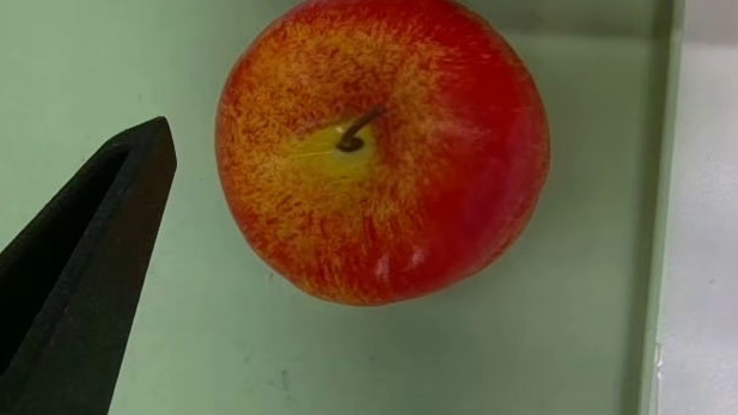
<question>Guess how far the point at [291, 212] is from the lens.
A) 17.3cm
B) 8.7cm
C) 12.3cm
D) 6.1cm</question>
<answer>A) 17.3cm</answer>
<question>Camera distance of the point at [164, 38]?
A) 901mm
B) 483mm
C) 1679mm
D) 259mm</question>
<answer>D) 259mm</answer>
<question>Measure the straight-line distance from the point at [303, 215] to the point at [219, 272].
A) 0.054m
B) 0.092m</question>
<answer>B) 0.092m</answer>
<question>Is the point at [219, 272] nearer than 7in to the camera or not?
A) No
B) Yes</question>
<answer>A) No</answer>
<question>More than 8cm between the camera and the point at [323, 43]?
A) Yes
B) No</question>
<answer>A) Yes</answer>
